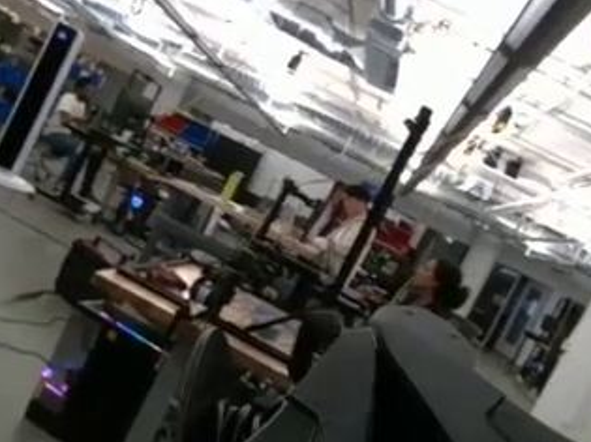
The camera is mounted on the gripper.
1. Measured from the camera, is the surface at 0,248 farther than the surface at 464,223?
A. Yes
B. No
B. No
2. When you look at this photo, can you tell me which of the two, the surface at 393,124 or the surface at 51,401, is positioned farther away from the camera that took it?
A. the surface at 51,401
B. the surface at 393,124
B. the surface at 393,124
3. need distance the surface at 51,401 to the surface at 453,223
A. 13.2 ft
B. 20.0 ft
A. 13.2 ft
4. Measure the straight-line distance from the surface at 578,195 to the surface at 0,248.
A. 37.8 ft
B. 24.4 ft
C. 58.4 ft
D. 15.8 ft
D. 15.8 ft
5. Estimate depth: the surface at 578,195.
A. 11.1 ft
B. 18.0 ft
B. 18.0 ft
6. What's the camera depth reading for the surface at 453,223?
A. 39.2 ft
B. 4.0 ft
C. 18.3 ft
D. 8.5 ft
C. 18.3 ft
